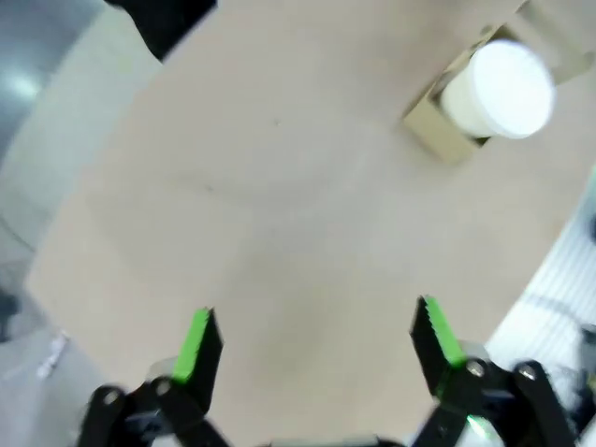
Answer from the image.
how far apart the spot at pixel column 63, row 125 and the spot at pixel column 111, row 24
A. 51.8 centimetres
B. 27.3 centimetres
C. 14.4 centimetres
A. 51.8 centimetres
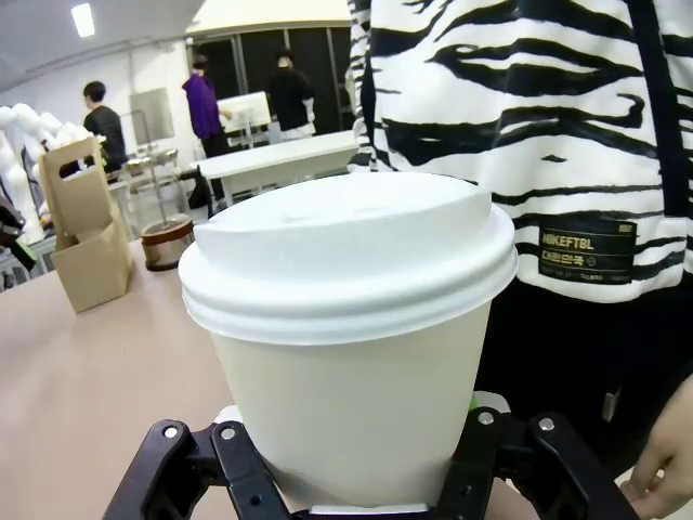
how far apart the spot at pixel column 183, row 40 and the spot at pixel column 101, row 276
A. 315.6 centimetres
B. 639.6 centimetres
B. 639.6 centimetres
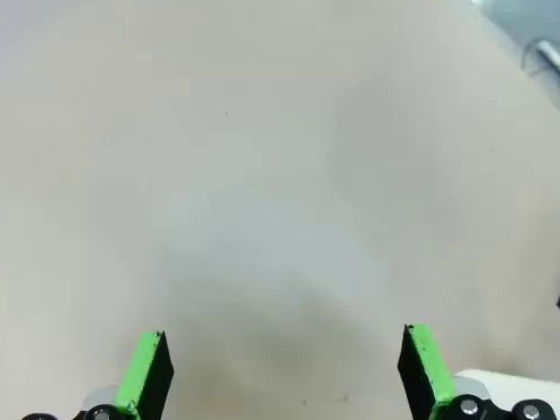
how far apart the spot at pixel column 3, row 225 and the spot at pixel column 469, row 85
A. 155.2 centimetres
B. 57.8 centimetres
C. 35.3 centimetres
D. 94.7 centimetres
C. 35.3 centimetres
